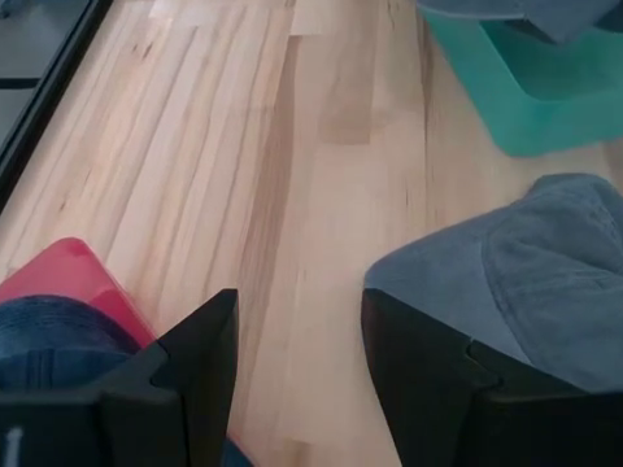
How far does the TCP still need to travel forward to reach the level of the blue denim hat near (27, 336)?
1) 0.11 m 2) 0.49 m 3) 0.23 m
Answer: 1) 0.11 m
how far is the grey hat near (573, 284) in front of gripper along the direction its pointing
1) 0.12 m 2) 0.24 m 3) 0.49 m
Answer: 1) 0.12 m
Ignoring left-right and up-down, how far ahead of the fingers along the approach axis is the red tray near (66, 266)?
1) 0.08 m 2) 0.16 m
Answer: 2) 0.16 m
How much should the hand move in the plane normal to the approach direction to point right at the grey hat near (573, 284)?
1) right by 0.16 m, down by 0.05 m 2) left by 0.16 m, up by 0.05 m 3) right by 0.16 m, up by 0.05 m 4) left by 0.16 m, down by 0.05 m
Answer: 1) right by 0.16 m, down by 0.05 m
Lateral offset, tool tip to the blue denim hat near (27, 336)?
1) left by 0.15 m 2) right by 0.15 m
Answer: 1) left by 0.15 m
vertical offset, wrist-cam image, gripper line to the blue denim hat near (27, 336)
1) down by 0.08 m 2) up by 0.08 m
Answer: 1) down by 0.08 m
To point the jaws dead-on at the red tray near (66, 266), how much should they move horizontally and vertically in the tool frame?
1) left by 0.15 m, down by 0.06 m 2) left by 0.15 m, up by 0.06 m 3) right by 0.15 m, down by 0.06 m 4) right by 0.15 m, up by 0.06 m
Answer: 1) left by 0.15 m, down by 0.06 m
